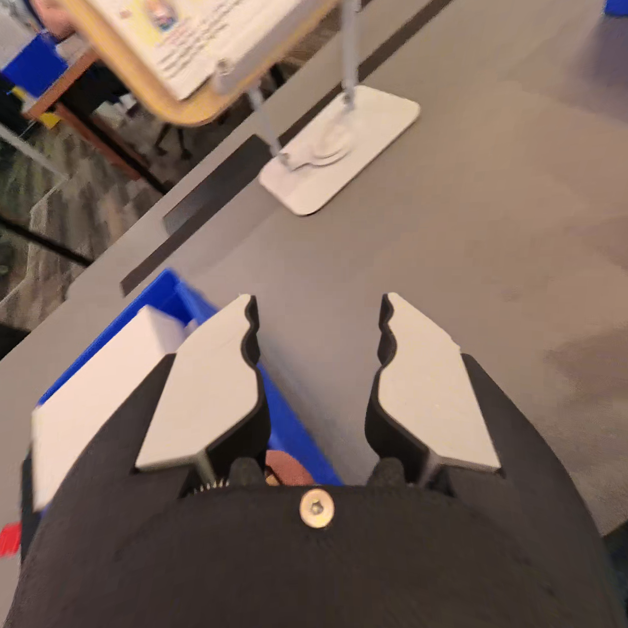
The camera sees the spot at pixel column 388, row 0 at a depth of 528 mm.
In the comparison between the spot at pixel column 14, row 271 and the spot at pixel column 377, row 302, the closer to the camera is the spot at pixel column 377, row 302.
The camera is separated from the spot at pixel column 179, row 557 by 43 mm.
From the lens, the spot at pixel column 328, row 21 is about 2115 mm away.
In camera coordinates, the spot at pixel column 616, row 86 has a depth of 281 mm.
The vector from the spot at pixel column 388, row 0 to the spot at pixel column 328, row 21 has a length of 2268 mm.
